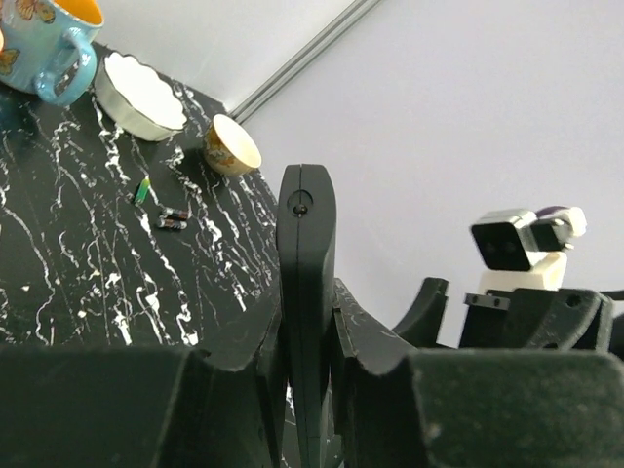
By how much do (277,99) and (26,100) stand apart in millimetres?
574

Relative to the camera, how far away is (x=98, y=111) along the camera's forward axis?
1.685 feet

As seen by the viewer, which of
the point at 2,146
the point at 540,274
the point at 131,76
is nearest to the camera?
the point at 540,274

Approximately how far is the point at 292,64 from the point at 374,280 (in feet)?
1.74

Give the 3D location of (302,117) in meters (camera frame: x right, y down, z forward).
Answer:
(-0.025, -0.281, 0.888)

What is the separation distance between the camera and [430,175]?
30.32 inches

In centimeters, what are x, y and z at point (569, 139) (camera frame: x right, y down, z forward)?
(45.7, -17.4, 66.9)

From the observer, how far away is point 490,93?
0.72 metres

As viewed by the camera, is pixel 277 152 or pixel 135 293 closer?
pixel 135 293

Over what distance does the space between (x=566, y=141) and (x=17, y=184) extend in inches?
31.82

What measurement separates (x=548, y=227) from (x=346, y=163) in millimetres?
616

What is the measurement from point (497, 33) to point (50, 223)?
2.611ft

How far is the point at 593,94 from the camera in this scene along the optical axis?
2.146 ft

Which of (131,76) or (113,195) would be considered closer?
(113,195)

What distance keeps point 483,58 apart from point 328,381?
2.609 feet

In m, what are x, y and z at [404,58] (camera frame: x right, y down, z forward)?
(0.190, -0.374, 0.791)

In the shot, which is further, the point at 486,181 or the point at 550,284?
the point at 486,181

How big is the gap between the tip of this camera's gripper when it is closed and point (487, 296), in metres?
0.19

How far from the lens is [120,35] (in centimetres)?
61.9

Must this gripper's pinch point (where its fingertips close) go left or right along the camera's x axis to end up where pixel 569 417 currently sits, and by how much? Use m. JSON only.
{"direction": "right", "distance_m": 0.023}

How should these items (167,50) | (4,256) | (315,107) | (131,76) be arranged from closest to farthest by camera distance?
1. (4,256)
2. (131,76)
3. (167,50)
4. (315,107)

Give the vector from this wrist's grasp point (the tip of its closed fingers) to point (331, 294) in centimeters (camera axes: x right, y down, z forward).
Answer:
(0.6, -0.5, -5.2)

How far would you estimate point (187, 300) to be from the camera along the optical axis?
0.46m

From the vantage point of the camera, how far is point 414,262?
78.4 centimetres

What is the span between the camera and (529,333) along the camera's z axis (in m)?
0.23

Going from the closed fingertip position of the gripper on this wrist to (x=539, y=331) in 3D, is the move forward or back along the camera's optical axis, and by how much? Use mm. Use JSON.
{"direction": "forward", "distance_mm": 62}

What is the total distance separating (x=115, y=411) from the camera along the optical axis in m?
0.03
